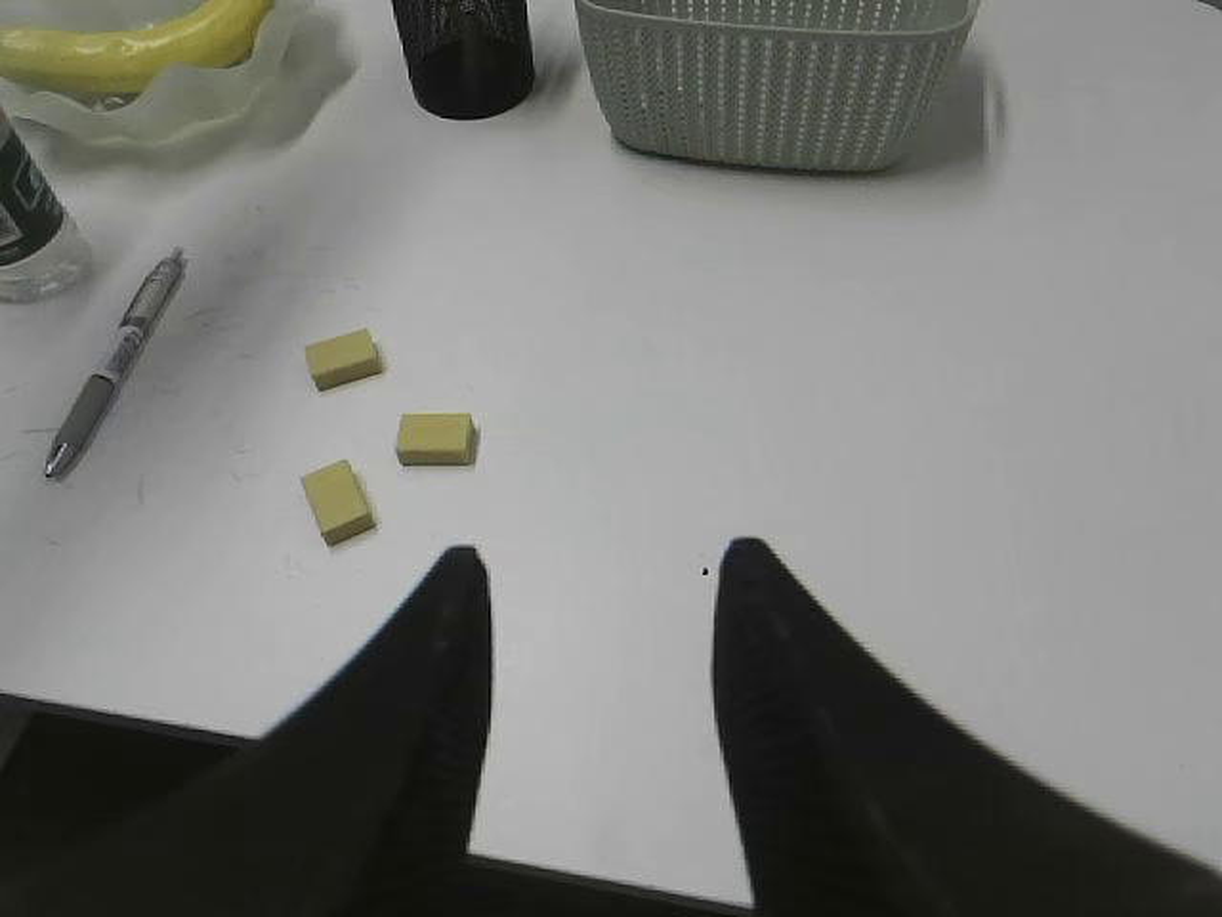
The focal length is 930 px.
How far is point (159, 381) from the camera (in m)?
0.445
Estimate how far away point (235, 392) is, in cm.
43.7
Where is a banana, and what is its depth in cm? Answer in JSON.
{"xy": [214, 37], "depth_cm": 57.4}
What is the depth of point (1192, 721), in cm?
32.1
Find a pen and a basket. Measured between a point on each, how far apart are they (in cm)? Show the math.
Pen: at (163, 281), depth ~ 48.2 cm
Basket: at (778, 85), depth ~ 45.8 cm
Difference across the image ~ 32.3 cm
Depth difference = 48.2 - 45.8 = 2.4 cm
Straight-line distance = sqrt(difference across the image**2 + depth difference**2) = sqrt(32.3**2 + 2.4**2) = 32.4 cm
